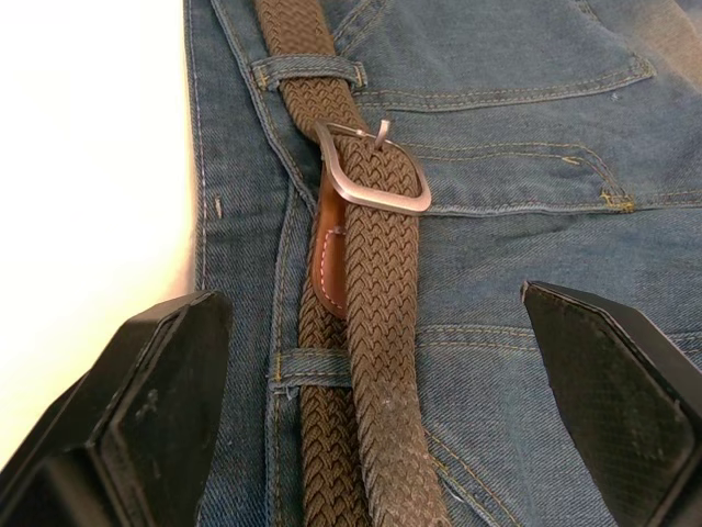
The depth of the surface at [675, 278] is 16.3 centimeters.
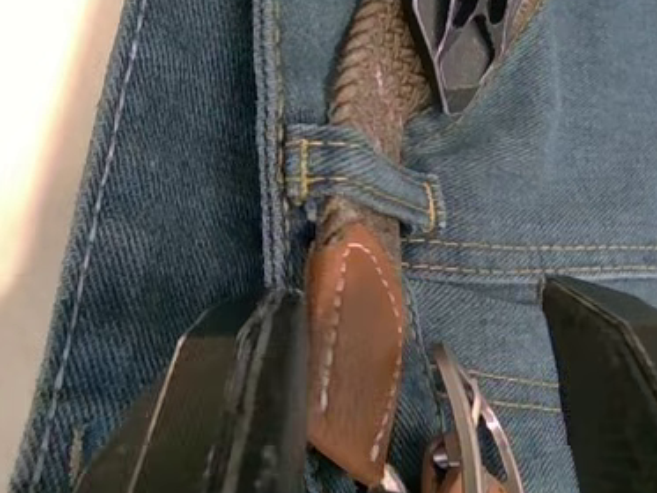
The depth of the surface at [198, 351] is 7.5 centimeters.
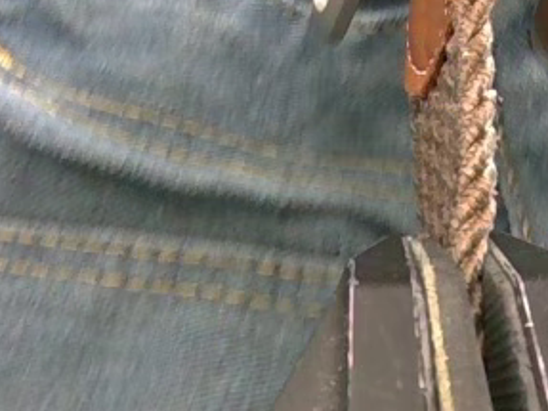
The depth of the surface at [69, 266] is 14.2 centimeters.
